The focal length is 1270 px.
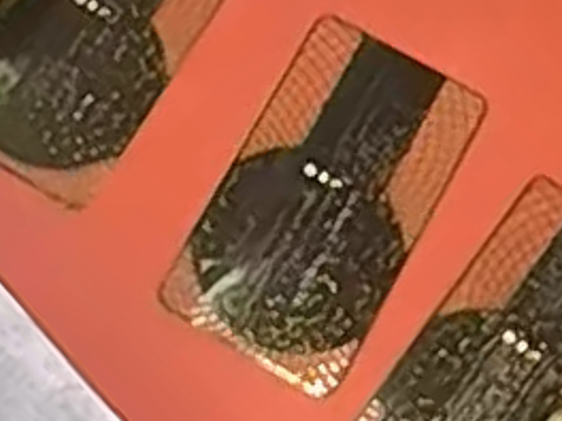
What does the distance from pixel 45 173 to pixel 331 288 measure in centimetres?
7.5

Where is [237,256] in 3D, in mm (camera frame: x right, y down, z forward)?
(-11, 11, 306)

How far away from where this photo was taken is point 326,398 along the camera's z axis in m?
0.302

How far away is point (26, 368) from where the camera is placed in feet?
1.000

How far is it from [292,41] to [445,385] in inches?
3.64

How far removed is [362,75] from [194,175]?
50 millimetres

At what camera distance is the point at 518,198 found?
12.43 inches

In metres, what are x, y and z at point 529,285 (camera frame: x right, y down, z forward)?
(0.059, 0.018, 0.311)

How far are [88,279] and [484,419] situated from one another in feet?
0.325

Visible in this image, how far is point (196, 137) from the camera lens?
0.311m

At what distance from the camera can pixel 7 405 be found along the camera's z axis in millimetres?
303

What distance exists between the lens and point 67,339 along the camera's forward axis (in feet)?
0.997

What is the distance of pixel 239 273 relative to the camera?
12.01 inches

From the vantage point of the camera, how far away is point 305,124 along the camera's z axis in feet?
1.035

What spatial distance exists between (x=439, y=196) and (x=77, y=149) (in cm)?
9.0

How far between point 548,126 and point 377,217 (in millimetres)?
50

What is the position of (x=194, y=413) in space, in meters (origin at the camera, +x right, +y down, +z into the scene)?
(-0.021, 0.048, 0.303)

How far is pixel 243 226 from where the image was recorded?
308mm
